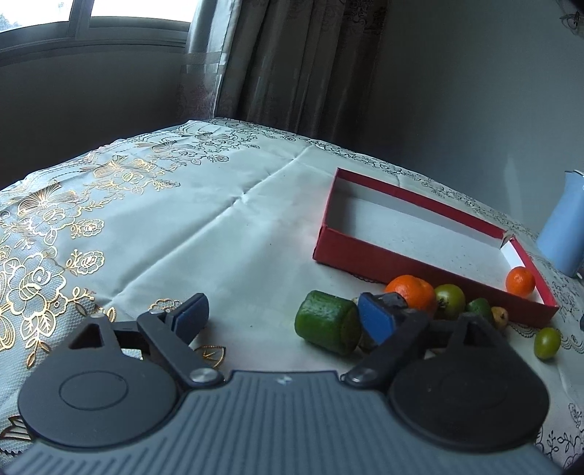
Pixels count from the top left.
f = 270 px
The z-distance from the camera to the surface at [400, 75] is 41.4 inches.
Taking the surface at [249, 326] as the reference, the surface at [195, 92] is farther away by 21.1 inches.
The distance between the lens and the surface at [196, 325] is 5.0 inches.
